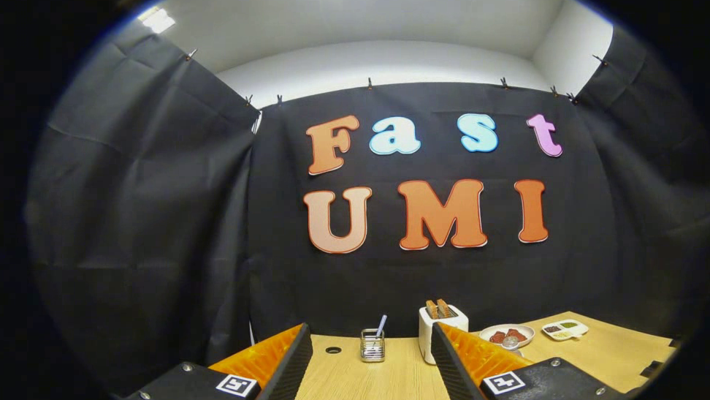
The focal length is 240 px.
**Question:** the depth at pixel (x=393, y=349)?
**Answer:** 60.0 centimetres

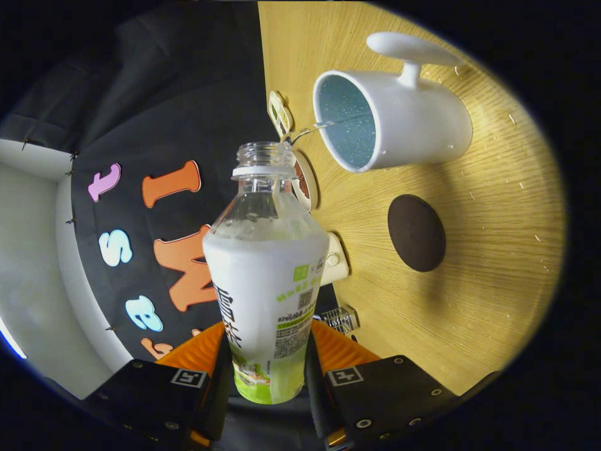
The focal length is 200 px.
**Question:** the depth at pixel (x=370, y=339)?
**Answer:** 43.6 centimetres

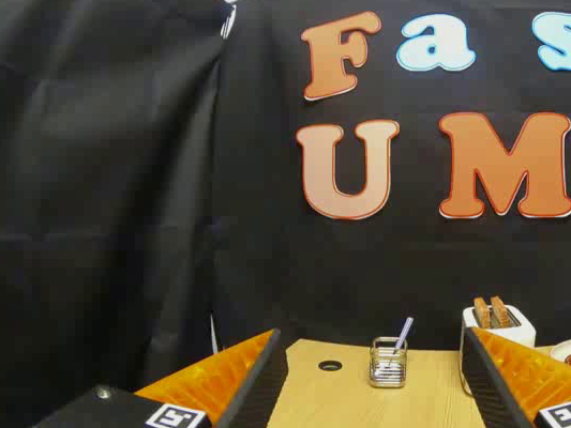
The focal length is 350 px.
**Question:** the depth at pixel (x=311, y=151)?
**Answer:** 100.1 centimetres

